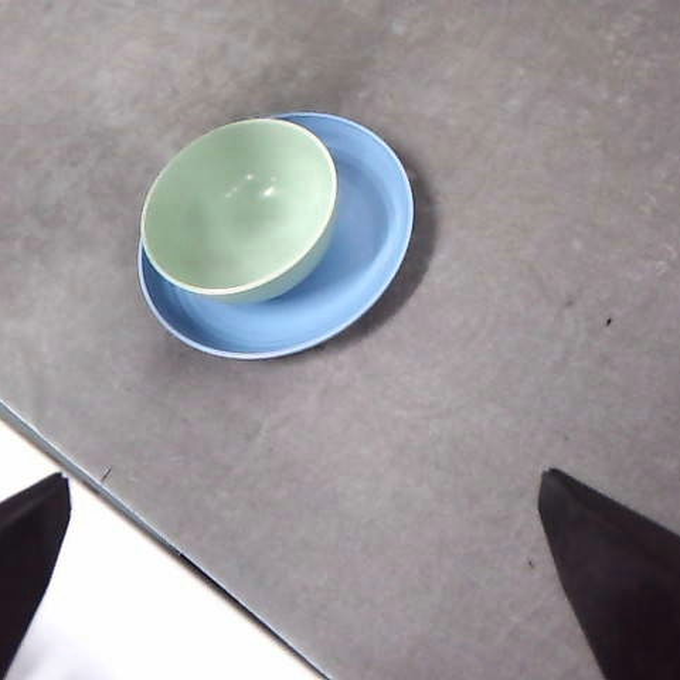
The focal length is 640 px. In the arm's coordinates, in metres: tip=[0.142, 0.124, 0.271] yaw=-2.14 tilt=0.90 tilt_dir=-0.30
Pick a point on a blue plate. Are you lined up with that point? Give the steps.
Blue plate: at (373, 223)
Going straight down, the gripper lands at: (454, 612)
Error right in the image ≈ -0.028 m
Error up in the image ≈ 0.247 m
Image right, in the arm's axes = (cos(yaw), sin(yaw)) = (cos(-2.14), sin(-2.14)) = (-0.539, -0.842)
Image up, in the arm's axes = (-sin(yaw), cos(yaw)) = (0.842, -0.539)
Move = error right × image right + error up × image up = -0.028 × (-0.539, -0.842) + 0.247 × (0.842, -0.539) = (0.223, -0.110) m
Target = tip + move = (0.142, 0.124) + (0.223, -0.110) = (0.365, 0.014) m
Length of the move = √(0.223² + (-0.110)²) = 0.249 m
Lined up (within 0.02 m)? 0.249 ≥ 0.02, so no
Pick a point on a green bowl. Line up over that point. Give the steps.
Green bowl: at (238, 213)
Going straight down, the gripper lands at: (454, 612)
Error right in the image ≈ -0.132 m
Error up in the image ≈ 0.280 m
Image right, in the arm's axes = (cos(yaw), sin(yaw)) = (cos(-2.14), sin(-2.14)) = (-0.539, -0.842)
Image up, in the arm's axes = (-sin(yaw), cos(yaw)) = (0.842, -0.539)
Move = error right × image right + error up × image up = -0.132 × (-0.539, -0.842) + 0.280 × (0.842, -0.539) = (0.307, -0.040) m
Target = tip + move = (0.142, 0.124) + (0.307, -0.040) = (0.449, 0.084) m
Length of the move = √(0.307² + (-0.040)²) = 0.310 m
Lined up to begin with (within 0.02 m)? 0.310 ≥ 0.02, so no
